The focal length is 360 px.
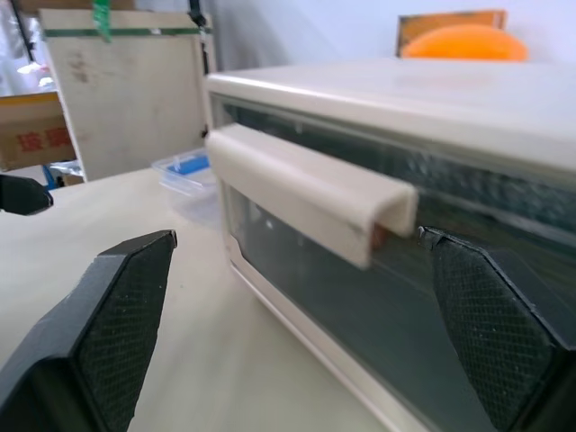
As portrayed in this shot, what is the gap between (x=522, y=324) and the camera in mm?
63

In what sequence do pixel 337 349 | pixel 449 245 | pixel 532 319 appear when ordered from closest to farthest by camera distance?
pixel 532 319, pixel 449 245, pixel 337 349

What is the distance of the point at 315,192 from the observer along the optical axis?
0.14 m

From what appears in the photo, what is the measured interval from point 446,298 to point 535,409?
0.03 metres

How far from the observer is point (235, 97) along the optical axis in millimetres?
245

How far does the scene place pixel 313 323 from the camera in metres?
0.24

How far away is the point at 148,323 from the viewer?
0.08 meters

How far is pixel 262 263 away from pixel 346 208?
0.561ft

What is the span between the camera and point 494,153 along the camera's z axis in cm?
11.2

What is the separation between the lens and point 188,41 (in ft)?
2.94

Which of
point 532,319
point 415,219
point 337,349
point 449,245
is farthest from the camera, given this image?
point 337,349

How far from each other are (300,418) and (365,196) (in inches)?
7.21

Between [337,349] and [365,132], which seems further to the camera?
[337,349]

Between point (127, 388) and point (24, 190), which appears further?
point (24, 190)

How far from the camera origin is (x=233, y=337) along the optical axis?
1.006 feet

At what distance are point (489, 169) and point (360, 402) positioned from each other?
7.57 inches

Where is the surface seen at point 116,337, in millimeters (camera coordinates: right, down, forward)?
(-31, 23, 66)

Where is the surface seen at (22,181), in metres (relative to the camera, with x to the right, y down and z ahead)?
(-0.176, -0.023, 0.236)

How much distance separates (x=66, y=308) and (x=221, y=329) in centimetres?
26.6

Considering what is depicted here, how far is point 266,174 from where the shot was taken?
16.7 centimetres

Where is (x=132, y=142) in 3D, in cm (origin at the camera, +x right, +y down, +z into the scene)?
(-37.7, -18.2, 88.7)

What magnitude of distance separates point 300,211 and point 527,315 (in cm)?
9.9

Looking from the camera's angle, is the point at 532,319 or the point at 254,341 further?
the point at 254,341
